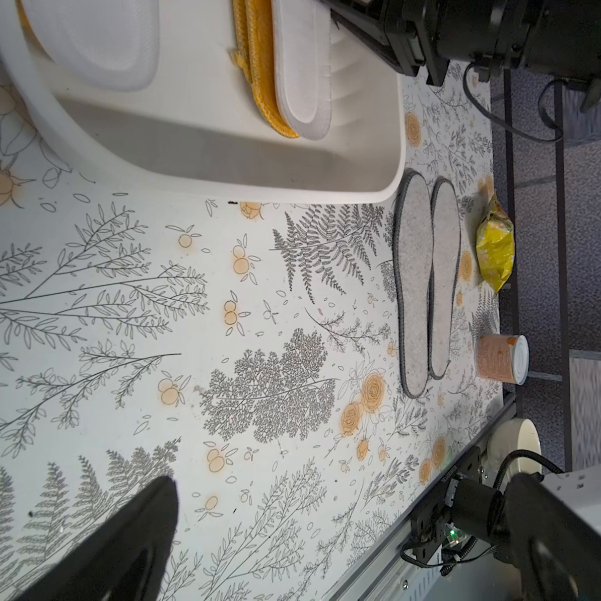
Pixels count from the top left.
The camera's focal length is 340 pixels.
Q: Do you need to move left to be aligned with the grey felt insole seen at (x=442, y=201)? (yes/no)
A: no
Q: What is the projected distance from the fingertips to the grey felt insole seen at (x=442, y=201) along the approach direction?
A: Approximately 41.1 cm.
